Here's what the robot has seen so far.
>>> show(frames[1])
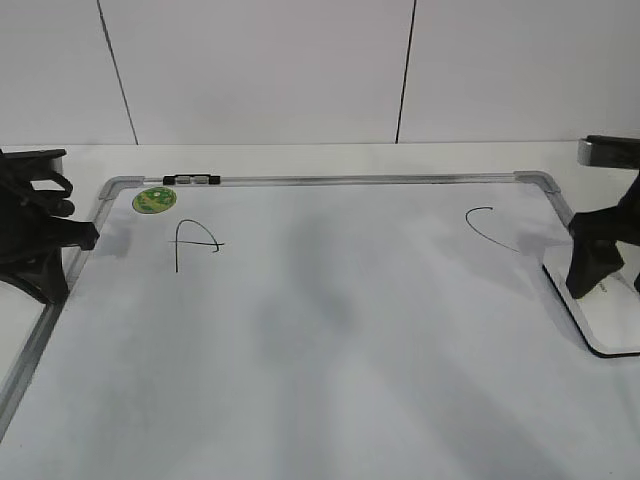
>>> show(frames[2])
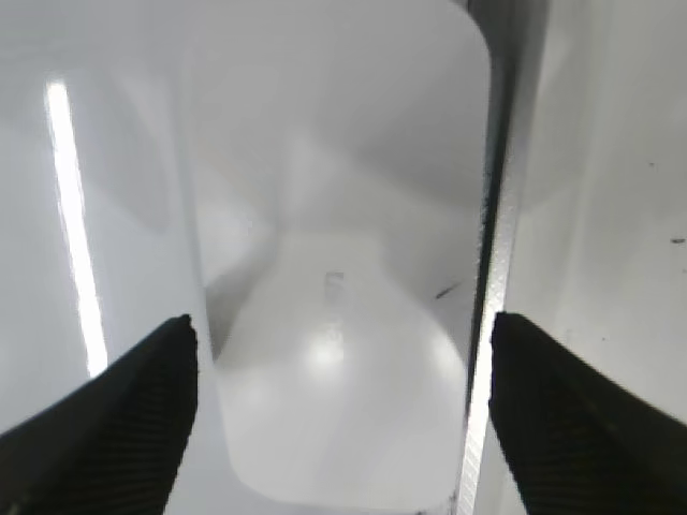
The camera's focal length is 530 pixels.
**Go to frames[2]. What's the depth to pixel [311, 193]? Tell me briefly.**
12.5 centimetres or so.

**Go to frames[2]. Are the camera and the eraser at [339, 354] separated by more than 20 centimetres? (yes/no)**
no

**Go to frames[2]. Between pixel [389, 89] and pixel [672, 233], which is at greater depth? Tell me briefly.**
It would be pixel [672, 233].

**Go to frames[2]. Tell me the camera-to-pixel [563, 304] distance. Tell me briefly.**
Its depth is about 15.5 centimetres.

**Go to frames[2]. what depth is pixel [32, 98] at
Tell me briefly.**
Its depth is about 14.5 centimetres.

